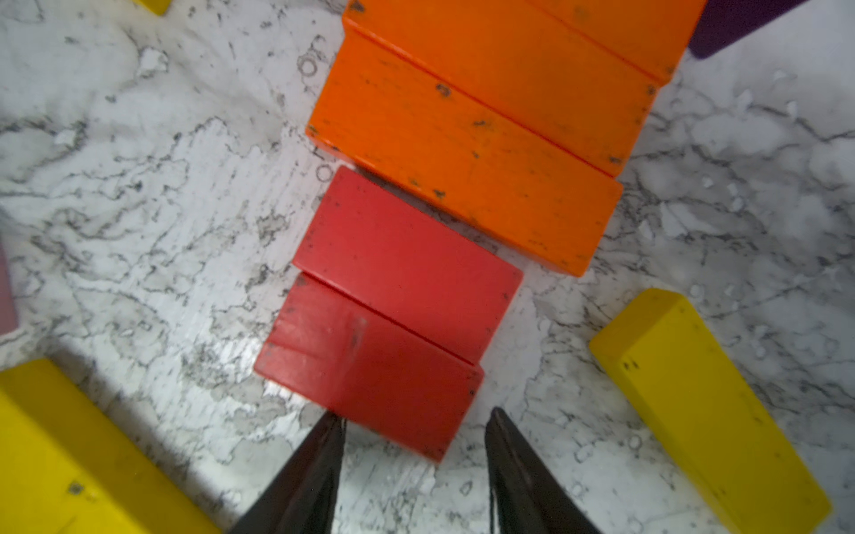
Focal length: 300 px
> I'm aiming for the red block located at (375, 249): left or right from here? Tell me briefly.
Looks like left.
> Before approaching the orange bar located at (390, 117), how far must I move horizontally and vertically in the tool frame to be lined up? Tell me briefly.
Move the gripper 0.8 centimetres left and 8.4 centimetres up.
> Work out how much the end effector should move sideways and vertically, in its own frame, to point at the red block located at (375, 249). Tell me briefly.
Move 1.2 centimetres left and 5.3 centimetres up.
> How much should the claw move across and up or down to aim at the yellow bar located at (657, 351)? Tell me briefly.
Translate 7.2 centimetres right and 2.4 centimetres up.
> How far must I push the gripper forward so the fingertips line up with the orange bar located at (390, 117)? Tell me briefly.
That'd be 2.7 centimetres.
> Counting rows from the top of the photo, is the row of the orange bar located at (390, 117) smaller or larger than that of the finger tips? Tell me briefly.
The row number is smaller for the orange bar located at (390, 117).
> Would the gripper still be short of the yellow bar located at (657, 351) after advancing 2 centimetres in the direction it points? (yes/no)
No
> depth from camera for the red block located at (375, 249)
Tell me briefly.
Looks like 8.3 centimetres.
